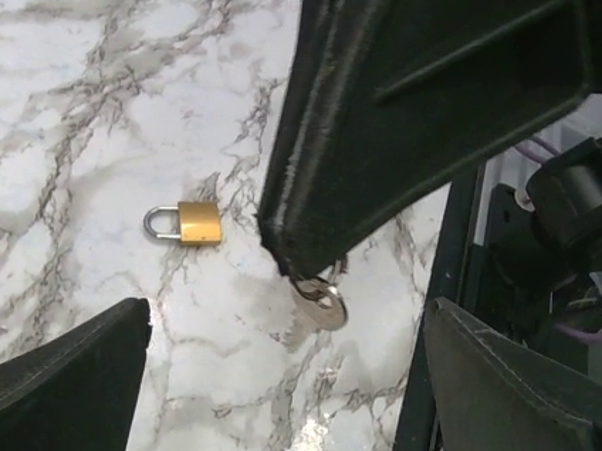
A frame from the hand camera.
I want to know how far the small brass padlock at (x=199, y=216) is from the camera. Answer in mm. 433mm
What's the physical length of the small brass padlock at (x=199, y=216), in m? 0.057m
